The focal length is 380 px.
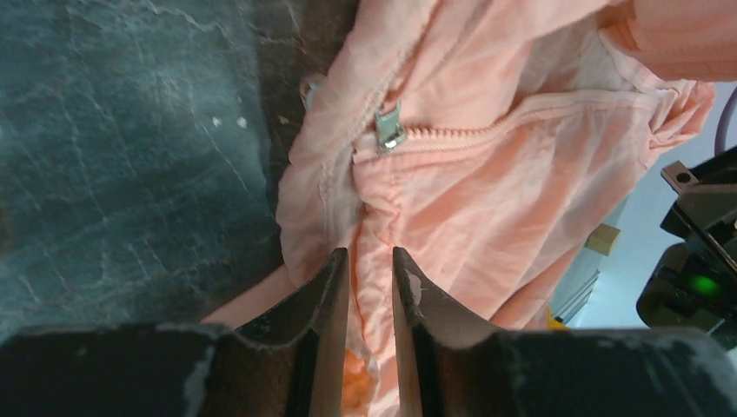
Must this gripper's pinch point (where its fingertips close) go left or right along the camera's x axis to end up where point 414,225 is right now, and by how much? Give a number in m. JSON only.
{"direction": "right", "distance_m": 0.020}

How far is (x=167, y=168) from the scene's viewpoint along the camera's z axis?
97mm

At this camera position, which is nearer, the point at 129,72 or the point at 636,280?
the point at 129,72

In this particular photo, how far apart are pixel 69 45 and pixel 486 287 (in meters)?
0.22

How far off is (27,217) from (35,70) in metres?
0.03

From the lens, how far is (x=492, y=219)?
0.703 ft

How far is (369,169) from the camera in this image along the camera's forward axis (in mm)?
140

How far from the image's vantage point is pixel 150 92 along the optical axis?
0.290 ft

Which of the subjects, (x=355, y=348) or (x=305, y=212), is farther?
(x=355, y=348)

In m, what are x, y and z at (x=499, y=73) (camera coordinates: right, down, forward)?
(0.051, -0.056, 0.154)

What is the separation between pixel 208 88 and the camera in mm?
97

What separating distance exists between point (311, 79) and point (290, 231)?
0.05 metres

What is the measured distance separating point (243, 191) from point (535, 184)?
0.18m

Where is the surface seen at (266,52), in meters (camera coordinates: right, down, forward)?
(-0.030, -0.044, 0.104)

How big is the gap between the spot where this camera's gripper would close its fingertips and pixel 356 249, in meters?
0.006

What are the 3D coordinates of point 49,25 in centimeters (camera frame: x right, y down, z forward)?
(-6.3, -3.6, 7.2)

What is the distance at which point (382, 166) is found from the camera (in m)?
0.14

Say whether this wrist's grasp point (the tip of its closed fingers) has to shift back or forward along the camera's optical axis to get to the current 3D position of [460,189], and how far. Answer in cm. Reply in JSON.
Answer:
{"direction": "forward", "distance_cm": 3.1}

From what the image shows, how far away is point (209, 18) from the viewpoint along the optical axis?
91 millimetres

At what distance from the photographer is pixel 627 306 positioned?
0.72m

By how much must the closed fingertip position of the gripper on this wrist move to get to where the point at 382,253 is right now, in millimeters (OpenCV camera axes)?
(5, 0, 8)

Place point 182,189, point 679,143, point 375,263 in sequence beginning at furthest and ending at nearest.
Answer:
point 679,143, point 375,263, point 182,189

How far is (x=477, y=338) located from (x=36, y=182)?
0.10 m

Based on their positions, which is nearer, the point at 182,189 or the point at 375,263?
the point at 182,189

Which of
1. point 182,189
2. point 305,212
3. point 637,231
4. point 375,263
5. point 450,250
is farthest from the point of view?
point 637,231

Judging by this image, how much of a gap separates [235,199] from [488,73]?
10.7 cm

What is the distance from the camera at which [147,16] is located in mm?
82
